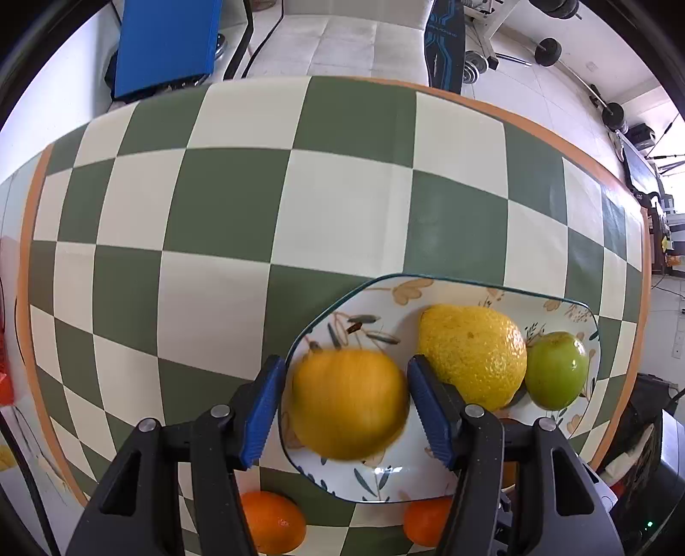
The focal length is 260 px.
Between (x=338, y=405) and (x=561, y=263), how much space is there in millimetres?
215

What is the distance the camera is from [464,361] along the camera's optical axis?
10.8 centimetres

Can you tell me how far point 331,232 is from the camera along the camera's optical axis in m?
0.153

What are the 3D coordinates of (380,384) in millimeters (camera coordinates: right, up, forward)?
(15, -38, 100)

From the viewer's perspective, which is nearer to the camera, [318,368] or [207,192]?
[318,368]

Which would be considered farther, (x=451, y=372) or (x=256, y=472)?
(x=256, y=472)

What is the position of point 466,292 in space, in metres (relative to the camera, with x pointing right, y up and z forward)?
(0.069, -0.001, 0.137)

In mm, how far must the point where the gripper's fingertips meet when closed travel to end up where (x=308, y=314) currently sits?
38

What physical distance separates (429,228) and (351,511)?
23.5 centimetres

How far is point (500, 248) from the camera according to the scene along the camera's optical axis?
16.3 cm

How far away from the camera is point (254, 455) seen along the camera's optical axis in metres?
0.065

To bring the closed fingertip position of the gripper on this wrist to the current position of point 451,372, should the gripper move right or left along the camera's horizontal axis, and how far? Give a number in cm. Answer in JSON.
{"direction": "right", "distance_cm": 5.0}

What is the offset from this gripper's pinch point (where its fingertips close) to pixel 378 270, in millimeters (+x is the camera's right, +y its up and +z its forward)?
(21, 47, 26)

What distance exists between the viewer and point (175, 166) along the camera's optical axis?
142mm

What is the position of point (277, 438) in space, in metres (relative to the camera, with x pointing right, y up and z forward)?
(-0.046, -0.103, 0.158)

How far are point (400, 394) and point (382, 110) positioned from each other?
6.93 inches

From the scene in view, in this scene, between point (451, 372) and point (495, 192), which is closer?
point (451, 372)

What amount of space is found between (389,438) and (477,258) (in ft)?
0.420

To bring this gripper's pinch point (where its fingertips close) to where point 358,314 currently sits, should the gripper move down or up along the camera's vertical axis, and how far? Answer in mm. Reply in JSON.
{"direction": "up", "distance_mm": 22}

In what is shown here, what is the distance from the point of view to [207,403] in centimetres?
15.3

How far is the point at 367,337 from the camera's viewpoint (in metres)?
0.147

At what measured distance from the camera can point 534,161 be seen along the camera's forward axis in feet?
0.532

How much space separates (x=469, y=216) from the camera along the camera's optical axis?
16.0cm

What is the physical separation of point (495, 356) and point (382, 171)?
0.126 metres

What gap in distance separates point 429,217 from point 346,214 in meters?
0.053
